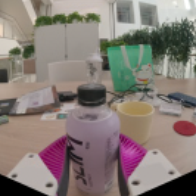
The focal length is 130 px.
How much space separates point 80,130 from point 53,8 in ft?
28.685

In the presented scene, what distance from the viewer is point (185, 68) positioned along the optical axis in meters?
2.597

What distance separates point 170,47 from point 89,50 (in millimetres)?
2086

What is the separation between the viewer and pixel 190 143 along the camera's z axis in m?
0.251

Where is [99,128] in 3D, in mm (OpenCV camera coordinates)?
(1, 25, 103)

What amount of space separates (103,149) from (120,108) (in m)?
0.215

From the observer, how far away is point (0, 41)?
3384 mm

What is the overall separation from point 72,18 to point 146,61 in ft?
9.245

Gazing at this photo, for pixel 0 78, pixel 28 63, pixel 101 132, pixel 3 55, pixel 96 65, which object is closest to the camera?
pixel 101 132

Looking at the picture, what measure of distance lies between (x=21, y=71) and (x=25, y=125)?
10.550ft

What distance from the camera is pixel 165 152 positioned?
0.246m

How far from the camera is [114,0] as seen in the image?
232.08 inches

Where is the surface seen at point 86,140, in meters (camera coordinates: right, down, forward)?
(-0.010, 0.036, 0.104)

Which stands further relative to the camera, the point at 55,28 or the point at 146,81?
the point at 55,28

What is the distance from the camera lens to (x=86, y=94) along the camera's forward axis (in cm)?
10.5

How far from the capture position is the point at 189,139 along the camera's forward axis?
0.883 ft

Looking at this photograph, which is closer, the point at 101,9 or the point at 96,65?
the point at 96,65

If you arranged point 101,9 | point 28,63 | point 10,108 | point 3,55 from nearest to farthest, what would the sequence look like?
point 10,108 → point 28,63 → point 3,55 → point 101,9

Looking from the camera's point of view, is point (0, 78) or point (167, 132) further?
point (0, 78)

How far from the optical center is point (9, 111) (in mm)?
426

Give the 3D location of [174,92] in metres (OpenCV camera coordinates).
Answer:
(0.475, -0.025, 0.696)

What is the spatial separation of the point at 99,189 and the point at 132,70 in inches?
24.35

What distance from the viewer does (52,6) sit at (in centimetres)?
616.8
